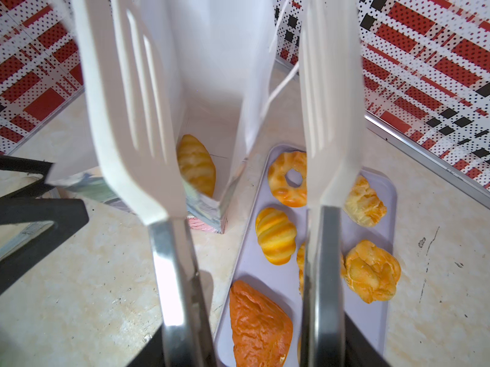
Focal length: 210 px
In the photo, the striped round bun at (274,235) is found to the right of the gripper.
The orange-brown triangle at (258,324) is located 10 inches from the end effector's fingertips.
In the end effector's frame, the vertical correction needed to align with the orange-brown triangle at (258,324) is 9 inches down.
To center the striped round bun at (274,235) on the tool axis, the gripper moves 2 inches right and 6 inches down.
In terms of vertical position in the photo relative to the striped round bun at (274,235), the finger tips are further down.
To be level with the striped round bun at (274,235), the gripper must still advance 8 inches.
